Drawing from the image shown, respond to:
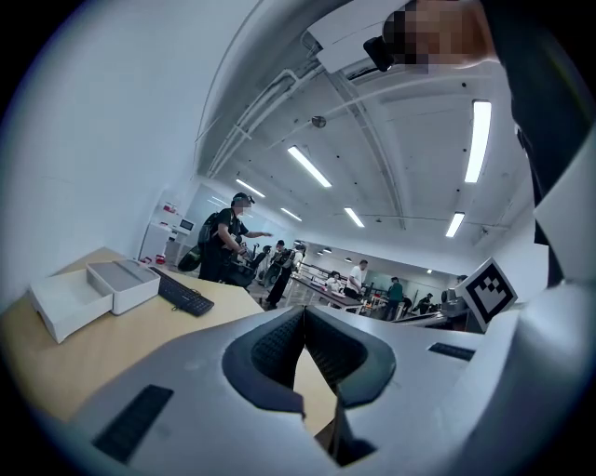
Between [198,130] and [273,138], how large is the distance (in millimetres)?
1982

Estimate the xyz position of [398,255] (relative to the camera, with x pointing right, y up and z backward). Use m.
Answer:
(3.196, -0.593, -4.073)

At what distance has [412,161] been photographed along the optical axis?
2.00 metres

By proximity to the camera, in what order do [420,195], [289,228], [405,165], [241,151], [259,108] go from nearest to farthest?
1. [259,108]
2. [405,165]
3. [420,195]
4. [241,151]
5. [289,228]

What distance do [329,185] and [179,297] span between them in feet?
9.54

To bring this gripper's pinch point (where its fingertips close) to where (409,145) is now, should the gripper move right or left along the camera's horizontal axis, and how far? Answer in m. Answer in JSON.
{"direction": "right", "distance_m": 1.788}

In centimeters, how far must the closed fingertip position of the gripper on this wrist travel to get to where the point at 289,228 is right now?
588.5

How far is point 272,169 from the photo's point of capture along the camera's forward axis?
168.91 inches

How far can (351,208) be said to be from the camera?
11.106 feet

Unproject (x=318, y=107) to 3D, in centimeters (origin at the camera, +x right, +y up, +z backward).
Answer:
(29.9, 211.5, -179.9)

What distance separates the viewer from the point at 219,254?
1437 mm

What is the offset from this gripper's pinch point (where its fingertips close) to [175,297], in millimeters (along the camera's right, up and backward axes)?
(-531, -202, -339)

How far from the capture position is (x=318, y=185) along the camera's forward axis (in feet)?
13.90

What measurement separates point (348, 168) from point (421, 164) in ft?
5.11

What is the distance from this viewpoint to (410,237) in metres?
3.99

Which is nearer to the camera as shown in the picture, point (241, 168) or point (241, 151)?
point (241, 151)

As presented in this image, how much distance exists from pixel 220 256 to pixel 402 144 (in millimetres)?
3145

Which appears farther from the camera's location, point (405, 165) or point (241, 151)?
point (241, 151)

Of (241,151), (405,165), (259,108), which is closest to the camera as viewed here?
(259,108)

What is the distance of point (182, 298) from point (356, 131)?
9.830ft

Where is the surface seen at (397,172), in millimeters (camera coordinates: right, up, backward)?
(1966, 1323, -2397)

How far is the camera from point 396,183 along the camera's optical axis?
106.14 inches

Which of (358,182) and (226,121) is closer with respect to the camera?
(226,121)

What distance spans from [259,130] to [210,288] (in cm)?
343.0

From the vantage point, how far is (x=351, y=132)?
207.8 centimetres

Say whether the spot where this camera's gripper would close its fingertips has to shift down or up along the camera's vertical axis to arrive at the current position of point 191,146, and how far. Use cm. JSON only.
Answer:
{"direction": "up", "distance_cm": 129.7}

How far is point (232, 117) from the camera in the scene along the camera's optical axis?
7.465ft
